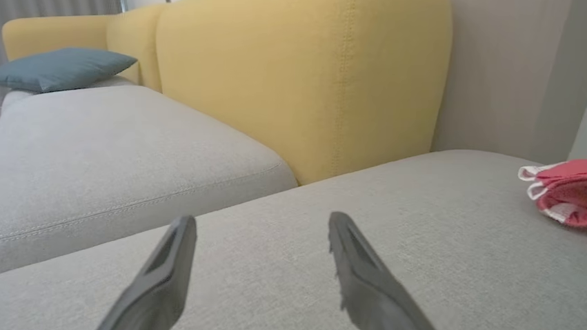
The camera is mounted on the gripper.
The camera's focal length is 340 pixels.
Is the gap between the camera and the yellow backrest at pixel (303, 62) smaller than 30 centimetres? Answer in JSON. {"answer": false}
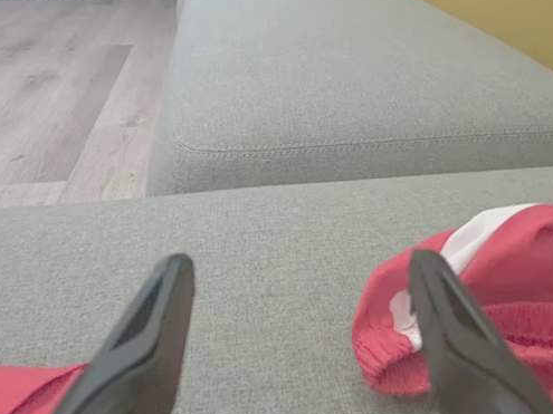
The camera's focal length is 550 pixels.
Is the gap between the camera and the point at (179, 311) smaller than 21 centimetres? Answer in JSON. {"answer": true}
